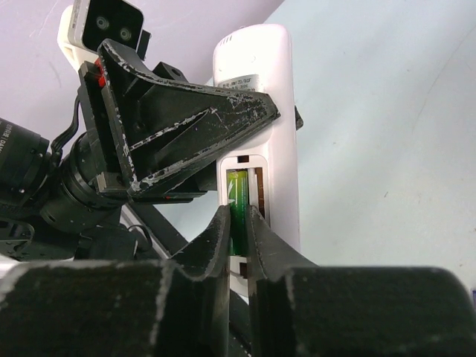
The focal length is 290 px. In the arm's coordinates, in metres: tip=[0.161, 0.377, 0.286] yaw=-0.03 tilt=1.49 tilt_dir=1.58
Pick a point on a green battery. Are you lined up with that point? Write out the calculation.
Green battery: at (236, 178)
Going straight down, the gripper lands at: (239, 213)
Error right in the picture ≈ 0.005 m
Error up in the picture ≈ 0.012 m
Picture right, in the arm's axes = (cos(yaw), sin(yaw)) = (cos(-0.03), sin(-0.03)) = (1.000, -0.030)
Picture up, in the arm's axes = (-sin(yaw), cos(yaw)) = (0.030, 1.000)
Move = error right * picture right + error up * picture up = 0.005 * (1.000, -0.030) + 0.012 * (0.030, 1.000) = (0.005, 0.012) m
New position = tip + move = (0.161, 0.377) + (0.005, 0.012) = (0.166, 0.389) m
Distance to move = sqrt(0.005^2 + 0.012^2) = 0.013 m
Lined up (within 0.02 m)? 0.013 < 0.02, so yes
